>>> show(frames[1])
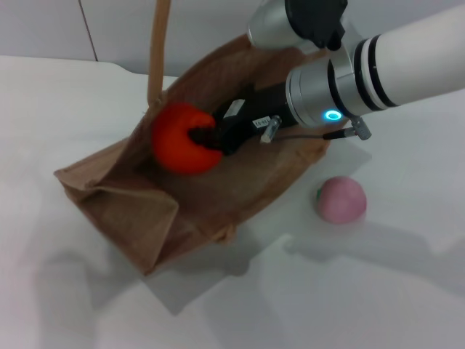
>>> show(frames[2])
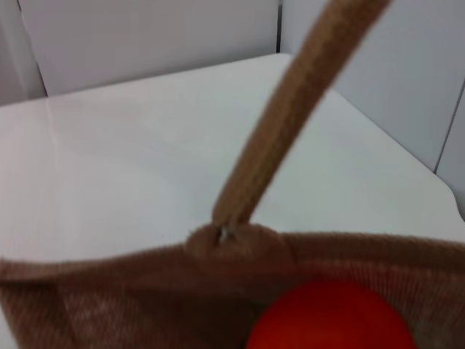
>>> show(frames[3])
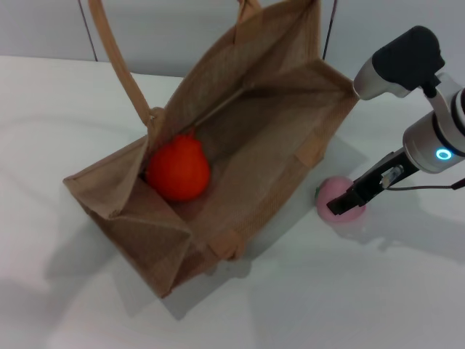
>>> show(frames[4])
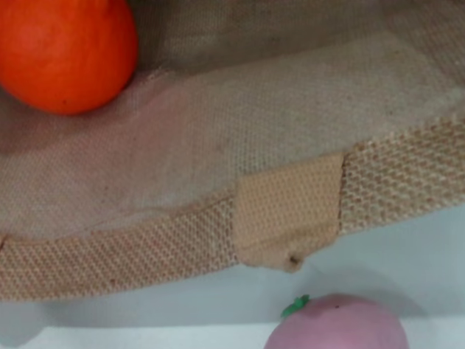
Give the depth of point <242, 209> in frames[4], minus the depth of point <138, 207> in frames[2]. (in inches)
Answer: -12.5 inches
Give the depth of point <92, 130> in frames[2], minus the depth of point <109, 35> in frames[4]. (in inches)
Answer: 14.4 inches
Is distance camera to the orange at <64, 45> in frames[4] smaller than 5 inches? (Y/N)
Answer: N
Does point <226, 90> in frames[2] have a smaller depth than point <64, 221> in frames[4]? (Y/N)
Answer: N
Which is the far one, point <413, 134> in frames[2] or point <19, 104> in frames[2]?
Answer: point <19, 104> in frames[2]
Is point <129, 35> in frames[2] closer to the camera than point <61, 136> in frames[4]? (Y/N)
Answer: N
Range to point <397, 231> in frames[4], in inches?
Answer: 9.0 inches
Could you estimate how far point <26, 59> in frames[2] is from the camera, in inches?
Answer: 25.4 inches
